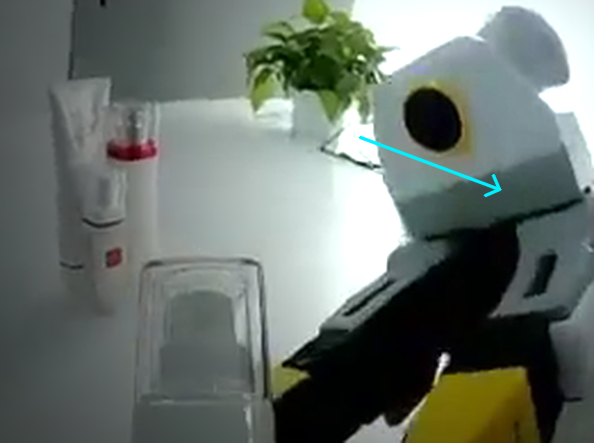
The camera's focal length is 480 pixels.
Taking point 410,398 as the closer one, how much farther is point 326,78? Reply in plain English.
The depth of point 326,78 exceeds that of point 410,398 by 37.7 in.

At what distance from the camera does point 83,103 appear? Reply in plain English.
Along the camera's viewing axis, point 83,103 is 12.9 in out.

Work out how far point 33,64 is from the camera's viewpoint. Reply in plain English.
Point 33,64 has a depth from the camera of 97.3 in.

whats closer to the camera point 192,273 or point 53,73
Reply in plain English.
Between point 192,273 and point 53,73, the one more in the foreground is point 192,273.

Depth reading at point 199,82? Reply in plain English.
Point 199,82 is at a depth of 116.7 in.

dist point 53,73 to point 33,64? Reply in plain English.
Straight-line distance, point 53,73 to point 33,64: 6.5 in.

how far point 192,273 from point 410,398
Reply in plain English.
The 3D distance between point 192,273 and point 410,398 comes to 3.8 in.

